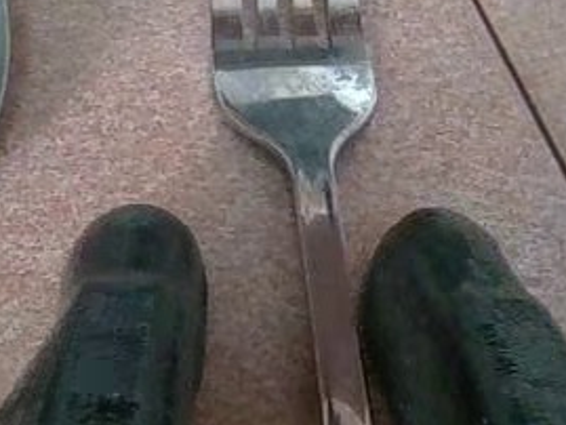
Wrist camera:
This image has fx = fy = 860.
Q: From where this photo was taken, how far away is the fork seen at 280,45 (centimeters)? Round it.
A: It's roughly 13 centimeters from the lens.
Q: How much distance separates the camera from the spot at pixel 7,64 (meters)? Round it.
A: I'd estimate 0.11 meters.
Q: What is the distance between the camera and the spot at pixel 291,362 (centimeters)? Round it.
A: About 10 centimeters.
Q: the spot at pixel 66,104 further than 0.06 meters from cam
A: yes
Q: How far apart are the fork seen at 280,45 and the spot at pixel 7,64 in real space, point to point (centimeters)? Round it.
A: Estimated: 4 centimeters.
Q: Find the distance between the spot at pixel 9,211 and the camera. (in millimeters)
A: That's 111 millimeters.
